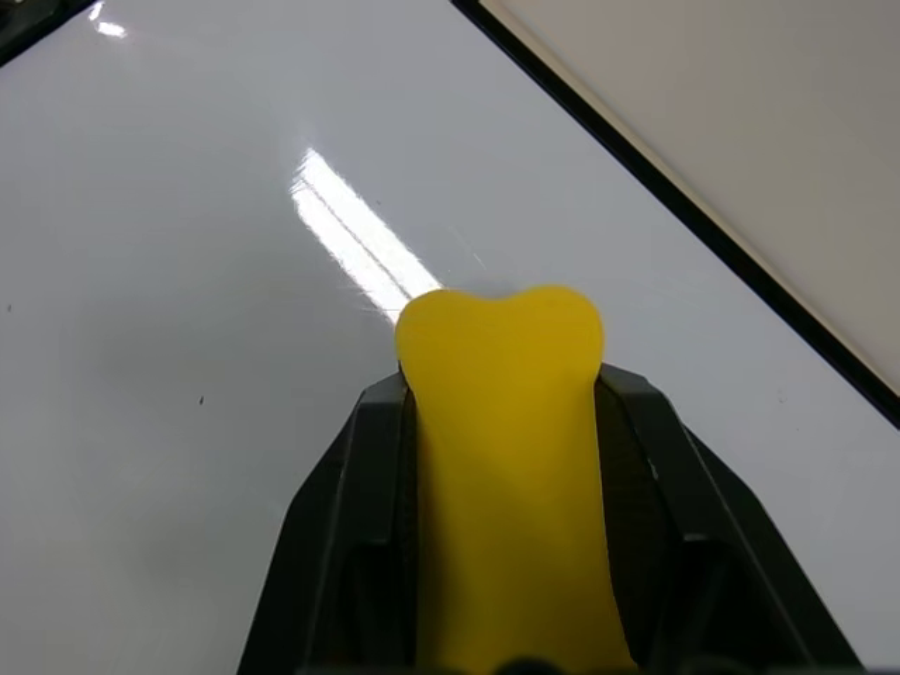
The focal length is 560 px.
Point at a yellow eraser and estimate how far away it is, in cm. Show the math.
Location: (499, 422)
Edges: (424, 488), (599, 473)
Size in the image = √((599 - 424)² + (488 - 473)²) = 176 px
True size ≈ 2.6 cm
Distance = focal length · true size / size in the image = 560 · 2.6 / 176 = 8.3 cm
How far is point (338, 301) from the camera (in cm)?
12.5
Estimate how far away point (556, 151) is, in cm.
13.0
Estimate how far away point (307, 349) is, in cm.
12.3
